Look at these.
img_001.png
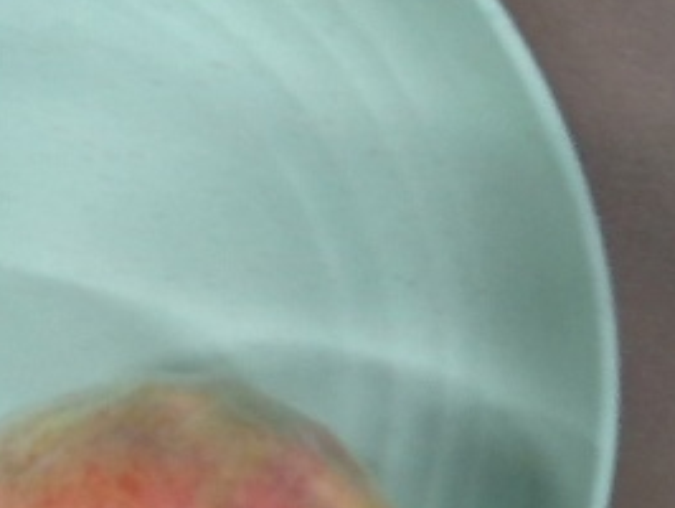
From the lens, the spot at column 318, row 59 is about 0.156 m away.
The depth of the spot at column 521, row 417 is 0.164 m.
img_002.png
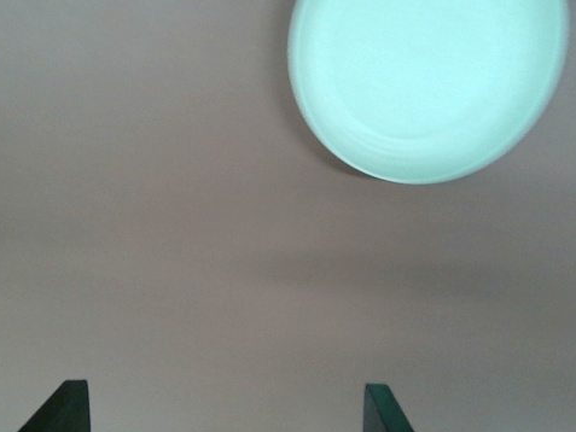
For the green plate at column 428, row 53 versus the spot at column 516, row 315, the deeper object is the spot at column 516, row 315.
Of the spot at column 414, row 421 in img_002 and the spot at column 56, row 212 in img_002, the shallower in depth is the spot at column 56, row 212 in img_002.
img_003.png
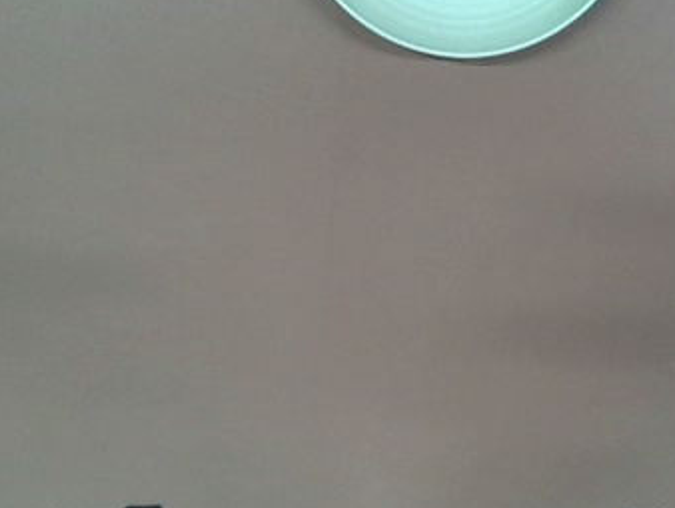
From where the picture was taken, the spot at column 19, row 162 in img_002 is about 0.434 m away.
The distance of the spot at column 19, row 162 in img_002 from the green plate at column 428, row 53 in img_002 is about 0.391 m.
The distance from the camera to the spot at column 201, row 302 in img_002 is 0.485 m.
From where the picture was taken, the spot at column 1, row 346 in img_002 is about 0.492 m away.
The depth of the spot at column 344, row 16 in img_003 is 0.517 m.
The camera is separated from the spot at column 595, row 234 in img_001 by 0.151 m.
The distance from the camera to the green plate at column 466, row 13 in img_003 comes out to 0.499 m.
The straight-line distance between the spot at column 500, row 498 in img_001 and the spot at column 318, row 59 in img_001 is 0.079 m.
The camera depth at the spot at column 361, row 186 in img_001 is 0.162 m.
